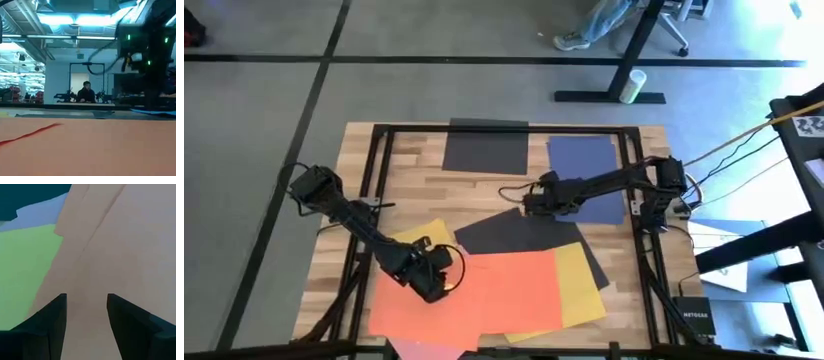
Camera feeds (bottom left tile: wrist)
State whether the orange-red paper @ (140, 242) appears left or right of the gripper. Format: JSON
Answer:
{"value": "right"}
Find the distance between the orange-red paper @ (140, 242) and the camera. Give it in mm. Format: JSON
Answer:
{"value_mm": 132}
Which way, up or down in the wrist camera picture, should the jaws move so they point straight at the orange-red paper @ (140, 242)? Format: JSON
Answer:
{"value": "up"}
